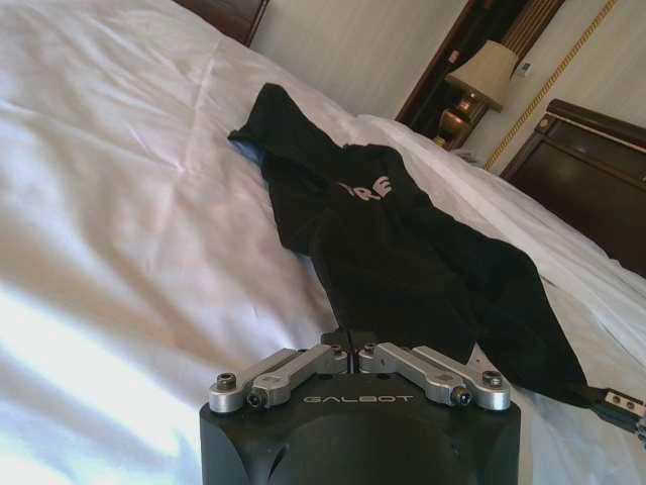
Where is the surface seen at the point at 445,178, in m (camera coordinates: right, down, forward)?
(0.395, -0.228, 1.300)

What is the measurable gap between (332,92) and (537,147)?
200.1 centimetres

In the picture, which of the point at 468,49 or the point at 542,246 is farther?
the point at 468,49

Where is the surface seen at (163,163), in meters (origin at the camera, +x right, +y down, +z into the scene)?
(-0.146, -0.077, 0.358)

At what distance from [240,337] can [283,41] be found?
3.634m

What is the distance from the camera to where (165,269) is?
25.7 centimetres

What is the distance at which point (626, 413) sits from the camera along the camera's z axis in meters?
0.335

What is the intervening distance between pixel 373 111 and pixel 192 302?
389.9cm

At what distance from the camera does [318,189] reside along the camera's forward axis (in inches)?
20.03

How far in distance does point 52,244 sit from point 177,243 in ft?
0.253

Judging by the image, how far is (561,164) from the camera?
2.116m

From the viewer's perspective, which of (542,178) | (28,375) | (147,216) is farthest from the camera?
(542,178)

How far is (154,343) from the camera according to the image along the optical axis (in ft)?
0.688

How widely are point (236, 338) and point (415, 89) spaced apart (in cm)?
397.5

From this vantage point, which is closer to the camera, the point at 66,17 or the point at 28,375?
the point at 28,375

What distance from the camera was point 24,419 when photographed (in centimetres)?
16.4

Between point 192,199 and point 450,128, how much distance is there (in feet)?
8.697

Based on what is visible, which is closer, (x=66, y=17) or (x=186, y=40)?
(x=66, y=17)

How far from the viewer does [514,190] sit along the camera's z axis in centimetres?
196.6

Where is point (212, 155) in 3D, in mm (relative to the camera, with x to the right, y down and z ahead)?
(-118, -97, 416)

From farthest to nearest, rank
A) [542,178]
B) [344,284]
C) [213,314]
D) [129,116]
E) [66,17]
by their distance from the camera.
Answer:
1. [542,178]
2. [66,17]
3. [129,116]
4. [344,284]
5. [213,314]

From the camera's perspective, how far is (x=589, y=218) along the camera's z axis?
6.214 ft

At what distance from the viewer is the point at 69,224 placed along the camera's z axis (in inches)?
9.55
